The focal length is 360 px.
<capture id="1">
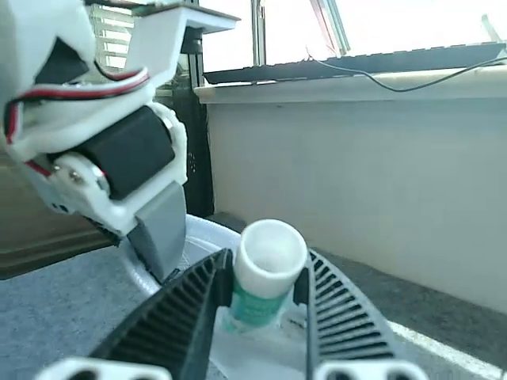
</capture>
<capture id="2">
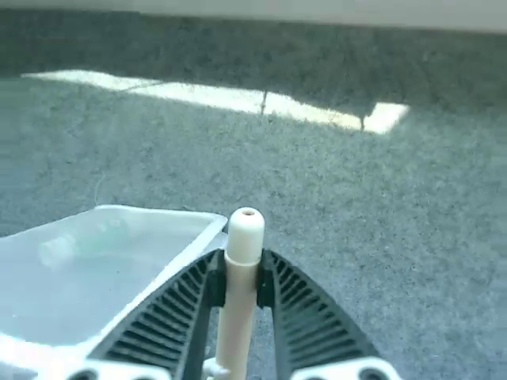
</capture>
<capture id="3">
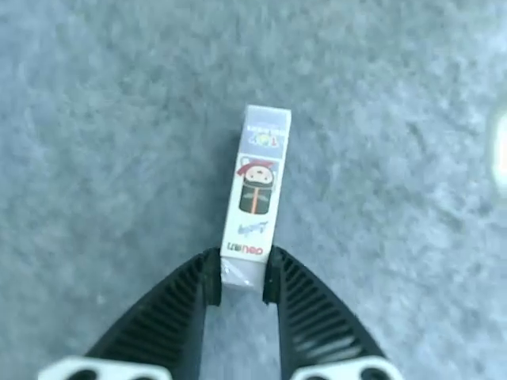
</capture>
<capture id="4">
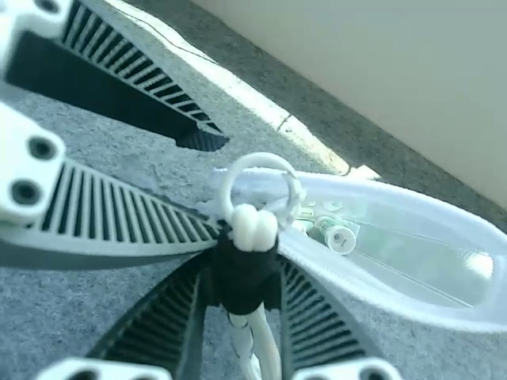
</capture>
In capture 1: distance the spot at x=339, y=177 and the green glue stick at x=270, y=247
424 mm
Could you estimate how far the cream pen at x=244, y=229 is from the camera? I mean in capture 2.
119 mm
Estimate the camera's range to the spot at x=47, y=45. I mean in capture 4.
89 mm
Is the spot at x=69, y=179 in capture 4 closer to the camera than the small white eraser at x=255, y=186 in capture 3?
yes
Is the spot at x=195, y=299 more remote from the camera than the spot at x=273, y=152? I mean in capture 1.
no
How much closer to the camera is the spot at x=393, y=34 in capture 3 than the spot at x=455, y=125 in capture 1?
258 mm
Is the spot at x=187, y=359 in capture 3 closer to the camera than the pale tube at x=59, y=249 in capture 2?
yes
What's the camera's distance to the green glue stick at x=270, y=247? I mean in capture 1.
120 mm
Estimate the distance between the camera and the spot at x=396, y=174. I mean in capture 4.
436 mm
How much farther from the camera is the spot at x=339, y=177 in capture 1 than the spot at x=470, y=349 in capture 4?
220 mm
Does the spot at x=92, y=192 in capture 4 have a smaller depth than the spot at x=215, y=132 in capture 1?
yes
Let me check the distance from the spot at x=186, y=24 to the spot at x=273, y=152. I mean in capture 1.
467 mm
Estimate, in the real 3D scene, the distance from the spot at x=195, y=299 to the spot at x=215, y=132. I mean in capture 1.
649 mm
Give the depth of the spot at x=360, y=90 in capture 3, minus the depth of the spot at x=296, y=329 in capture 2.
45 mm
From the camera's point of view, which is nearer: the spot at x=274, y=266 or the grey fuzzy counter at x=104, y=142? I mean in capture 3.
the spot at x=274, y=266
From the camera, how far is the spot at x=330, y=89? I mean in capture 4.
505 mm
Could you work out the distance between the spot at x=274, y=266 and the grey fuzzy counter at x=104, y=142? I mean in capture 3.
79 mm
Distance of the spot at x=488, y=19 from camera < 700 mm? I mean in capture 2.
yes
